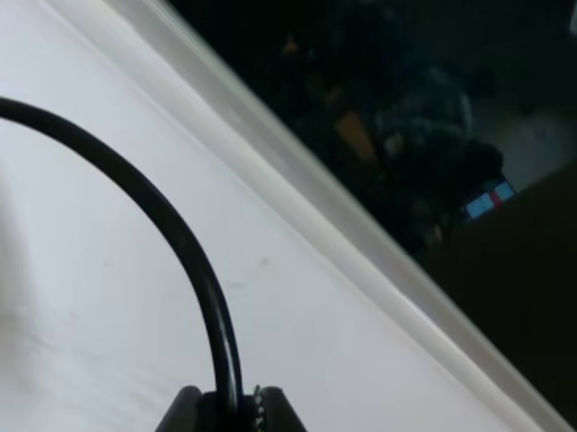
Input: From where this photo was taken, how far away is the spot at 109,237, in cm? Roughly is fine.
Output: 32 cm
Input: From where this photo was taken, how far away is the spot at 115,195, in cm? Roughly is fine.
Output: 30 cm
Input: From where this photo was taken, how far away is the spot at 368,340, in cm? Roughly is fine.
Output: 39 cm
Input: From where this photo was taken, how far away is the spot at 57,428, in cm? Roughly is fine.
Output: 43 cm
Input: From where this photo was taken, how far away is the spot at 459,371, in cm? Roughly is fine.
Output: 43 cm
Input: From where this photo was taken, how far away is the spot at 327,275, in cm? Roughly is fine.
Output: 36 cm
